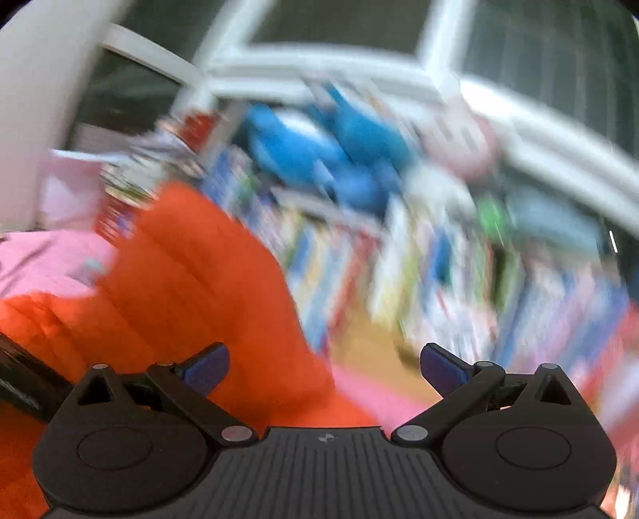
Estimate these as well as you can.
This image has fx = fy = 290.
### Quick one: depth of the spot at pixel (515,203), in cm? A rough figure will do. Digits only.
47

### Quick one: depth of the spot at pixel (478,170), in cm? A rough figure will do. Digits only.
47

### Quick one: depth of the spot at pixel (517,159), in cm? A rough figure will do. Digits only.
51

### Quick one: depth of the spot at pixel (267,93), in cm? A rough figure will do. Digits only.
71

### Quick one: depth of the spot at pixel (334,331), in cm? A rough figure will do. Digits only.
49

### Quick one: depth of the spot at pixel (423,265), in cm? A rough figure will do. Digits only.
49

